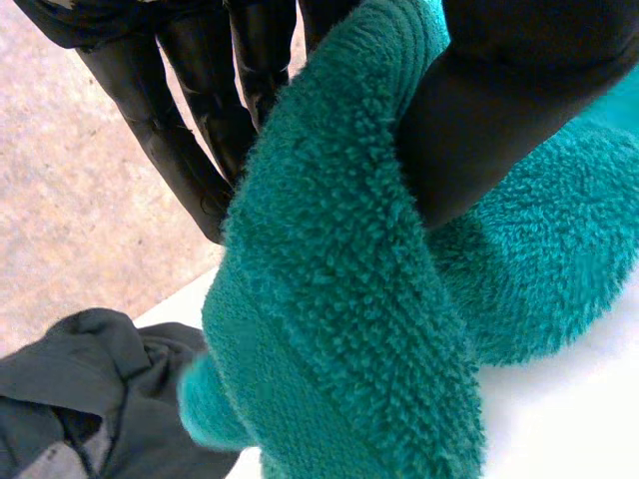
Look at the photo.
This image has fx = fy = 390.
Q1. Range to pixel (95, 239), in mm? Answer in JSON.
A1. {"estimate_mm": 560}

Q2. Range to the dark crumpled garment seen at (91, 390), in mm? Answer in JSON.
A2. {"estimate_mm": 265}

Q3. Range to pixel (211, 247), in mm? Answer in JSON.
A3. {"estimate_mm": 640}

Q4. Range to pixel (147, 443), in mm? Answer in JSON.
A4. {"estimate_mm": 268}

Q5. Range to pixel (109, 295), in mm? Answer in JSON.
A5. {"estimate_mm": 589}

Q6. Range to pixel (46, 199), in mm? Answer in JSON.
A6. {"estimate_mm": 521}

